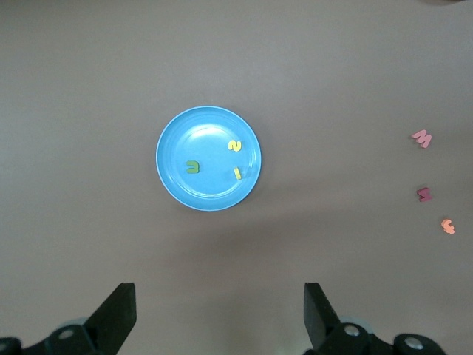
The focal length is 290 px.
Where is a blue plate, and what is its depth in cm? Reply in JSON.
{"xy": [208, 151], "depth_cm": 55.2}
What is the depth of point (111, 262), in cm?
60.0
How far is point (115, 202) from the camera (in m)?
0.578
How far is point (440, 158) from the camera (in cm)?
55.0
